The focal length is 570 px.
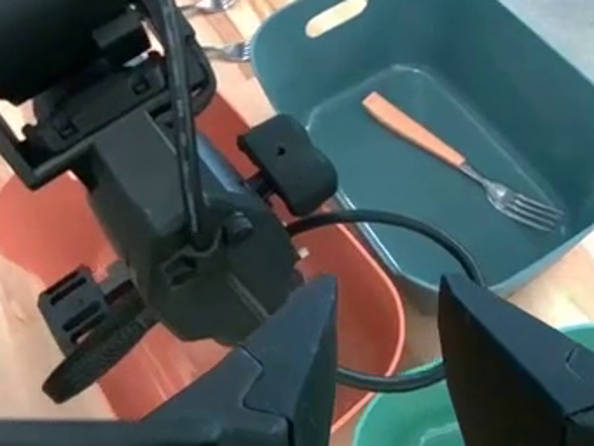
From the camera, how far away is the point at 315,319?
8.5 cm

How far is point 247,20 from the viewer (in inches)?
24.01

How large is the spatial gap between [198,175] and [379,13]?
0.36 meters

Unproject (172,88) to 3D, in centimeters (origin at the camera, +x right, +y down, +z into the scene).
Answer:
(-4.1, -4.5, 19.4)

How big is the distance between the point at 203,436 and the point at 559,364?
51mm

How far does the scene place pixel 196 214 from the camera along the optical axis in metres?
0.19

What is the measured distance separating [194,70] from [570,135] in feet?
1.04

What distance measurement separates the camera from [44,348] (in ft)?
1.58

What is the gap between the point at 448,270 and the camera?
1.477ft

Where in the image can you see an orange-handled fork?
(455,156)

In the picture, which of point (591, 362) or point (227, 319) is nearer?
point (591, 362)

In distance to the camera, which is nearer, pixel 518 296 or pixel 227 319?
pixel 227 319

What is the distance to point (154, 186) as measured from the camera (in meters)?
0.20

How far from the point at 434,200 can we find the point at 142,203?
0.33 m

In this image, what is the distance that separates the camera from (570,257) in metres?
0.44

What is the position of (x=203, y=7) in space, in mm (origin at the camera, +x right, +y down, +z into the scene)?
(-101, -235, 629)

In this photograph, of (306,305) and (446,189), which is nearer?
(306,305)

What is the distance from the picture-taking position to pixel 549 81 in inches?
16.16
